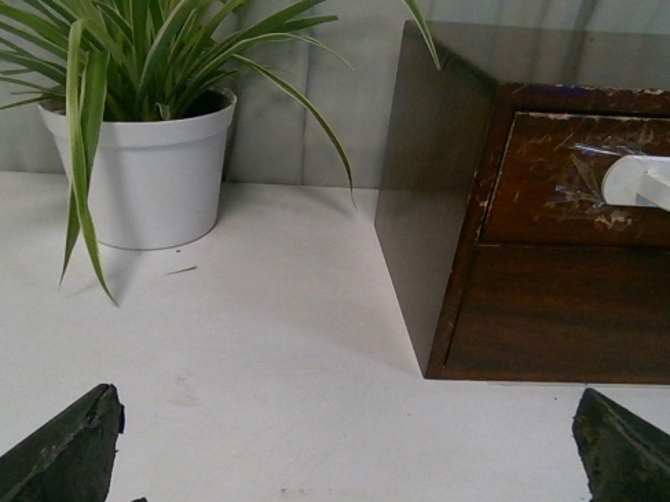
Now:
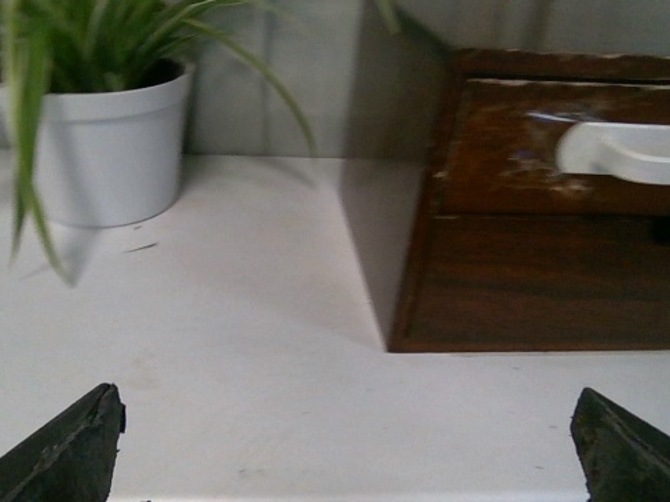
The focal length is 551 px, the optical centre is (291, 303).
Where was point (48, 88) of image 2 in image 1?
[102, 117]
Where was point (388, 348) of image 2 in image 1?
[426, 375]
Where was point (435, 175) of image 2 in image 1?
[480, 204]
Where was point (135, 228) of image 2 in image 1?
[176, 252]
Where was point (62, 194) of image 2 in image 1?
[109, 217]
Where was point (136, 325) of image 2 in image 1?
[178, 344]
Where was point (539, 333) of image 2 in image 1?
[579, 364]
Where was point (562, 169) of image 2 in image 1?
[605, 201]
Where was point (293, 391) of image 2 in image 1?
[332, 413]
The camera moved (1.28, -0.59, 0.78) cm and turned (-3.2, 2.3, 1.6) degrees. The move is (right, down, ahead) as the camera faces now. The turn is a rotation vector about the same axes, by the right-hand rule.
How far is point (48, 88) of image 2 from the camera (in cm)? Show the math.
Same point in image 1: (102, 117)
Lens distortion: small
Corrected for the turn = (102, 117) rotated by (3.2, -2.3, -1.6) degrees = (67, 85)
Parallax in x = 67 - 48 = 19 px
Pixels from centre = 67 - 291 = -224 px
Depth = (focal length * move right - pixels from centre * move ahead) / parallax = (551 * 1.28 - (-224) * 0.78) / 19 = (705.28 - (-174.72)) / 19 = 880 / 19 = 46.3 cm
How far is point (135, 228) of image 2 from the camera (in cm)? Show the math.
Same point in image 1: (176, 252)
Lens distortion: small
Corrected for the turn = (176, 252) rotated by (3.2, -2.3, -1.6) degrees = (150, 224)
Parallax in x = 150 - 135 = 15 px
Pixels from centre = 150 - 291 = -141 px
Depth = (focal length * move right - pixels from centre * move ahead) / parallax = (551 * 1.28 - (-141) * 0.78) / 15 = (705.28 - (-109.98)) / 15 = 815.26 / 15 = 54.4 cm
